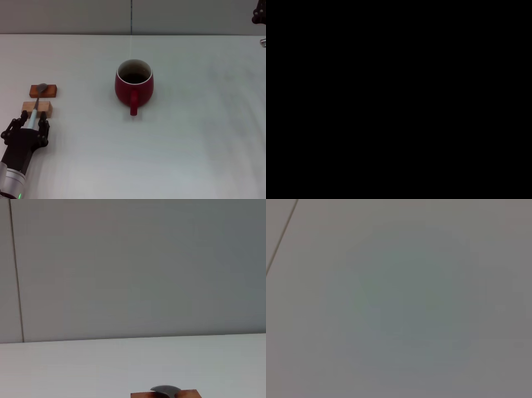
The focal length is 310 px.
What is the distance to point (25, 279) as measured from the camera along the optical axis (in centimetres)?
45.4

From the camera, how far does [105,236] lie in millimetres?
450

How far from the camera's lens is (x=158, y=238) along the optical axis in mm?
457

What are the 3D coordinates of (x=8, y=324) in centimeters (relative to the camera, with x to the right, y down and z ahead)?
(-19.0, 4.0, 46.8)

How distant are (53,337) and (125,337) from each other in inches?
4.41

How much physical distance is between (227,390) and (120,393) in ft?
0.35

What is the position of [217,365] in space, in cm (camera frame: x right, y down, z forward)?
(10.2, 8.1, 37.7)

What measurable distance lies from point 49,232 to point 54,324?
5.52 inches

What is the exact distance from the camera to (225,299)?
1.603 ft

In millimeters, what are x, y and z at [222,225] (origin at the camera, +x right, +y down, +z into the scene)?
(132, -110, 461)

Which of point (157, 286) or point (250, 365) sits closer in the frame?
point (250, 365)

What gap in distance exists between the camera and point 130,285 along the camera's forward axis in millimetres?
470

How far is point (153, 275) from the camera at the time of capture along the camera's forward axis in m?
0.47

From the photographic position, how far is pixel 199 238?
0.46 metres

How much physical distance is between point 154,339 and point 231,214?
0.22 metres

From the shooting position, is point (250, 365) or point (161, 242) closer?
point (250, 365)

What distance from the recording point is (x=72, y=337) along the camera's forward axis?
48.2 centimetres

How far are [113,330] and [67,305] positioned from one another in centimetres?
8.2

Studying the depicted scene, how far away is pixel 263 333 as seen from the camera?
0.49 metres

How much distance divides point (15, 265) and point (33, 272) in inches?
1.09
